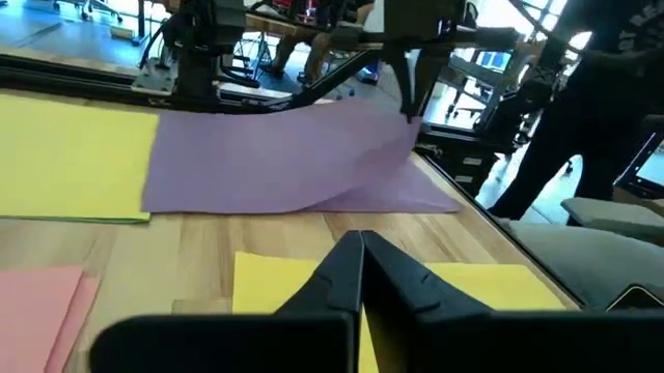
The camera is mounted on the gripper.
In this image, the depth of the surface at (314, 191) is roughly 38.5 cm.
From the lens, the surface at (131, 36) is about 359.4 cm away.
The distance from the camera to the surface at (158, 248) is 25.6 cm.
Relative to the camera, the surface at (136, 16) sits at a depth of 358.6 cm.
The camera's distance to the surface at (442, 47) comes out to 32.6 cm.
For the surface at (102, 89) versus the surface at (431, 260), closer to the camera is the surface at (431, 260).
